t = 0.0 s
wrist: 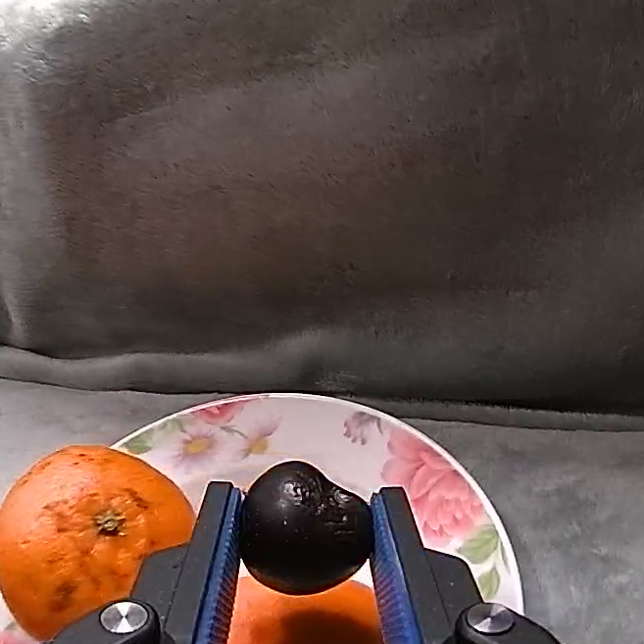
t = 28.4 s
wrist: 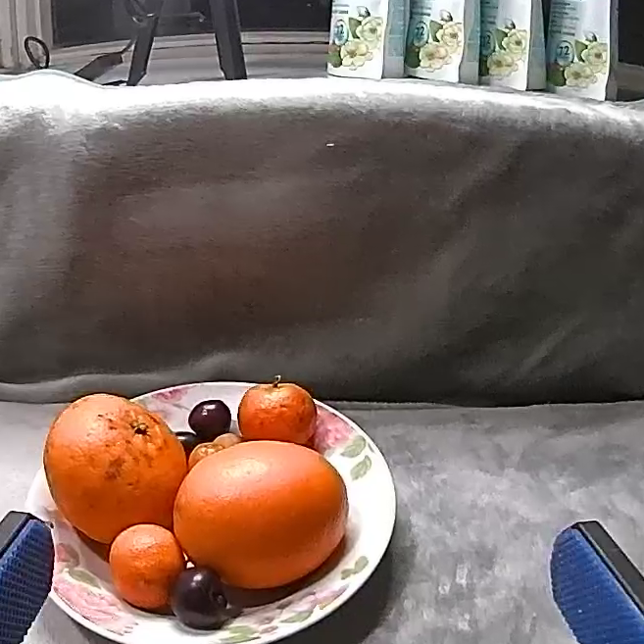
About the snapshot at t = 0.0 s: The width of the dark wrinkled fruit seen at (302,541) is 27 mm.
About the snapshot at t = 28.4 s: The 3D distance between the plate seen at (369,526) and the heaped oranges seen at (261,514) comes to 60 mm.
